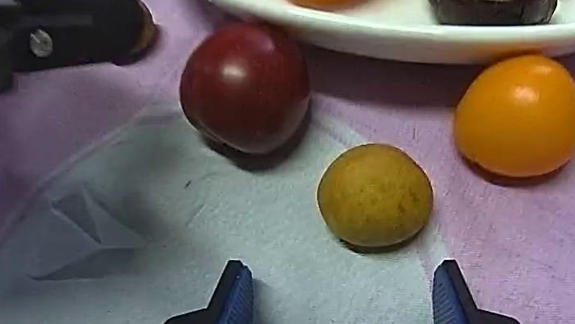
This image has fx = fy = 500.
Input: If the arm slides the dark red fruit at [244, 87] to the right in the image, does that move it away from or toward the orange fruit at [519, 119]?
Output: toward
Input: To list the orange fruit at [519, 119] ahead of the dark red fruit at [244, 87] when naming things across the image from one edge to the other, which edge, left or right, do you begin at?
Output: right
